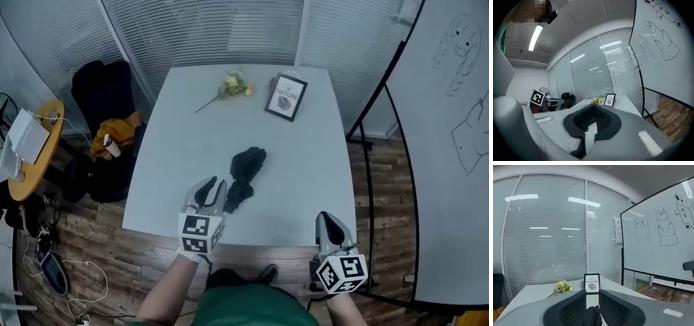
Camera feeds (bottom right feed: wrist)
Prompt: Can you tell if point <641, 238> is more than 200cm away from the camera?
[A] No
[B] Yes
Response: [A]

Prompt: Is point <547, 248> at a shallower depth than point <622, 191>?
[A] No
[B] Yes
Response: [B]

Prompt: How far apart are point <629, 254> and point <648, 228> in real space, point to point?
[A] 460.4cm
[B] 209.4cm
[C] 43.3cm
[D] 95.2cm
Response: [C]

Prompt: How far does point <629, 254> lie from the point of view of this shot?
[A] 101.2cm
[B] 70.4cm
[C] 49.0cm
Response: [A]

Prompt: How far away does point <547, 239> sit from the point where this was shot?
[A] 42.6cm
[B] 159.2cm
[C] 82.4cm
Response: [C]

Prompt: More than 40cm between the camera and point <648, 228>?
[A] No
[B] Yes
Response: [B]

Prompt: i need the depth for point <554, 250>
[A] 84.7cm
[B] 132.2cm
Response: [A]

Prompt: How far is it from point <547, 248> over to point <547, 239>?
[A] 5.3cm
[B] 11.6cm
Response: [B]

